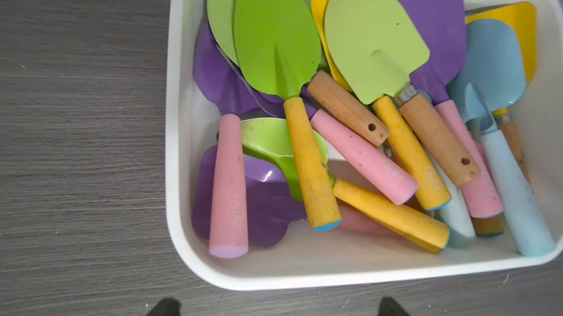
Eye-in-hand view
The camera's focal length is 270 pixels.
Input: Which way, right or left, should the pink handle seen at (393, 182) be shifted to be centred horizontally in the image?
Output: left
Input: can you tell me if the shovel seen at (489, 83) is down or up from the pink handle in the picture?
Output: up
Input: Tell me: left or right, which way does the shovel have to move in this photo to be in line with the gripper?
Output: left
